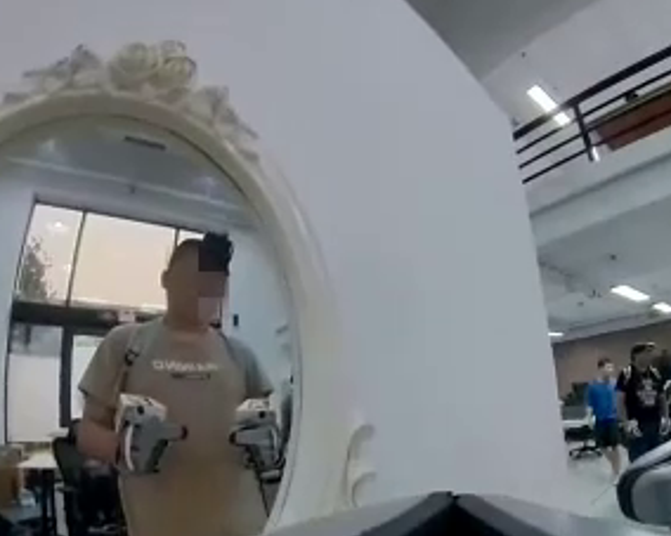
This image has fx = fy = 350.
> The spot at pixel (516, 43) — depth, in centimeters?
362.7 centimeters
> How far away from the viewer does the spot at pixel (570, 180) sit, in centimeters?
255.6 centimeters
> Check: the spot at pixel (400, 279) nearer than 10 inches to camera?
no
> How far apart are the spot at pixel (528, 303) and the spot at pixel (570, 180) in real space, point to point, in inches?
94.9 inches
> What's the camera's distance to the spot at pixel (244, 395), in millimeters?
439 millimeters
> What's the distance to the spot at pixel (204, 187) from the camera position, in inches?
19.3 inches
